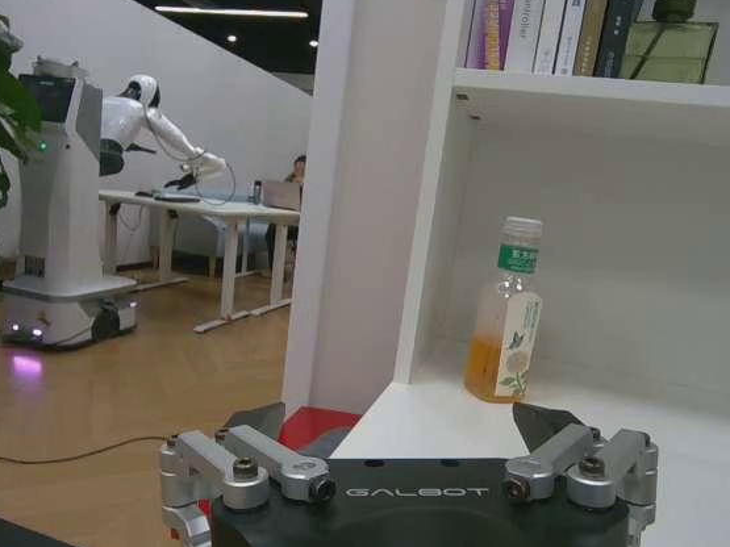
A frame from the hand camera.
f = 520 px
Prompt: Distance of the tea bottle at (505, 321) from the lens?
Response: approx. 546 mm

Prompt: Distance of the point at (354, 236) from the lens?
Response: approx. 854 mm

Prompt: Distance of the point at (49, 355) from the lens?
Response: approx. 2472 mm

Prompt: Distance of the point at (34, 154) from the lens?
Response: approx. 2417 mm

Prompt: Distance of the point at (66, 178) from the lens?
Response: approx. 2419 mm

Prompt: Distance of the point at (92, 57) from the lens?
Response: approx. 3915 mm

